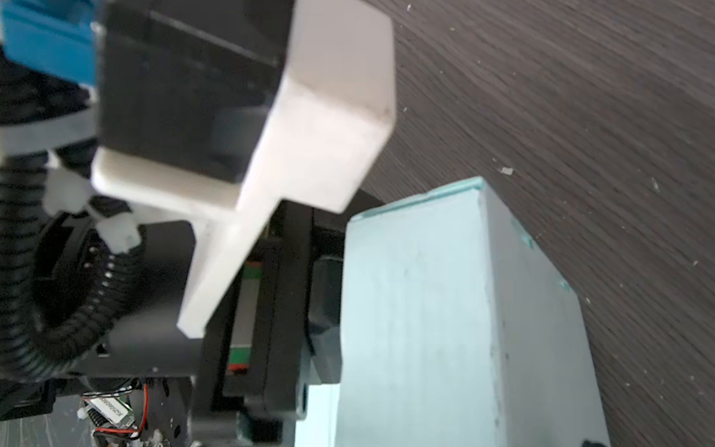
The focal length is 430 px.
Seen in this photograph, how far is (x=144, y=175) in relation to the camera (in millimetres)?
82

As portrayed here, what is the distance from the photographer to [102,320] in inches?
5.16

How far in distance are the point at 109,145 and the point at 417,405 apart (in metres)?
0.072

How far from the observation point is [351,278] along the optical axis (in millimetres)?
111

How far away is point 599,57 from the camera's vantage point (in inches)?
6.89

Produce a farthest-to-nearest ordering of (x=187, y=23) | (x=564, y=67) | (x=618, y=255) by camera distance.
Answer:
(x=564, y=67), (x=618, y=255), (x=187, y=23)

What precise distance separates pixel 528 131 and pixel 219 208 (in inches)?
6.06

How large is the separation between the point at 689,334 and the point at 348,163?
14.5 cm

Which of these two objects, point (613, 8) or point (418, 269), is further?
point (613, 8)

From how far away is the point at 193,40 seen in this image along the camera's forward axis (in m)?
0.064

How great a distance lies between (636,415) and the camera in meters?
0.152

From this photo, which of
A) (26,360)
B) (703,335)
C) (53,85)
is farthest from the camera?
(703,335)

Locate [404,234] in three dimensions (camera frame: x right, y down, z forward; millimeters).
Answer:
(12, 3, 106)

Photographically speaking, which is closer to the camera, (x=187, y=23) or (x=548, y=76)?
(x=187, y=23)

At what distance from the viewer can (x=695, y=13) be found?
153mm

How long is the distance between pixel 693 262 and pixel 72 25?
0.186m

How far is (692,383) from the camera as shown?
0.464ft

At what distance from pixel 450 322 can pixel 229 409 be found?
6.5 centimetres

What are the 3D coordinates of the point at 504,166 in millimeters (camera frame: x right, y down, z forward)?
(70, -25, 199)

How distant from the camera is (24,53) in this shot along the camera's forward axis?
76 mm

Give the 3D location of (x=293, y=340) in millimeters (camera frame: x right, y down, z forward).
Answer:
(-17, 30, 121)

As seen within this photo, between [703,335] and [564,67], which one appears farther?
[564,67]

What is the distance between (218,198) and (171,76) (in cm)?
2.5
